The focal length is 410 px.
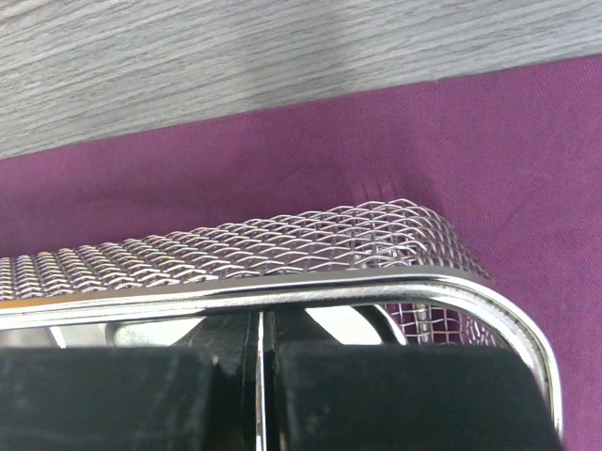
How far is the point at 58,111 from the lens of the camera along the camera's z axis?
0.476 ft

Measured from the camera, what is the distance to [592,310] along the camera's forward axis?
5.73 inches

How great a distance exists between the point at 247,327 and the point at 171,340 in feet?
0.306

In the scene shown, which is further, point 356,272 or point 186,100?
point 186,100

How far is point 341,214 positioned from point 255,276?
4.3cm

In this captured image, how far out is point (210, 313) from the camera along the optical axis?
3.43 inches

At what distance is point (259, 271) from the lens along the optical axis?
0.095 m

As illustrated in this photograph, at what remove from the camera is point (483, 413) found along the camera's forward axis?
0.104ft

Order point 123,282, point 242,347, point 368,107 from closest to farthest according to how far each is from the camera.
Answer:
point 242,347, point 123,282, point 368,107

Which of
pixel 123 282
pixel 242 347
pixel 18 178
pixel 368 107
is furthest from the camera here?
pixel 18 178

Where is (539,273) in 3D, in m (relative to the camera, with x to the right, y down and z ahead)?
(0.081, 0.017, 0.144)

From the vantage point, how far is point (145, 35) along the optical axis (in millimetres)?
132

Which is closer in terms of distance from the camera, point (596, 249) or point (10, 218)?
point (596, 249)

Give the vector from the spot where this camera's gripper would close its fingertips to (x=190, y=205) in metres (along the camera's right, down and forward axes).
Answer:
(-0.028, -0.028, 0.003)

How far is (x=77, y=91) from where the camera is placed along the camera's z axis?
142 millimetres

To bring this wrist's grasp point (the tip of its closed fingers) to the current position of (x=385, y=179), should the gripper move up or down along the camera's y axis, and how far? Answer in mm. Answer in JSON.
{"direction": "up", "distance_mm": 35}

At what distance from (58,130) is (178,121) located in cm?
4.9

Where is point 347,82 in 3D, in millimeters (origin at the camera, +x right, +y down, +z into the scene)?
(14, -45, 130)

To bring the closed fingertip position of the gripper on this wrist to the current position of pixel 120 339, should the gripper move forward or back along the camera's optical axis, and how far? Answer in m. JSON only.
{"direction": "forward", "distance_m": 0.021}

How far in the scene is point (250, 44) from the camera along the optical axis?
12.9 centimetres

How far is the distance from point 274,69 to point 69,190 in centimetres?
9.5

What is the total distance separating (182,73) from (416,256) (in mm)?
98

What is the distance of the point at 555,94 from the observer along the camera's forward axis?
0.124 m

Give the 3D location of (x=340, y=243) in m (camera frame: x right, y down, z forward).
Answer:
(0.010, 0.005, 0.103)

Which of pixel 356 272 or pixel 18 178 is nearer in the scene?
pixel 356 272

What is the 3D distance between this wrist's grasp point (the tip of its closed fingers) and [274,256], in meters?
0.049

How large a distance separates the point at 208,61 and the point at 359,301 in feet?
0.313
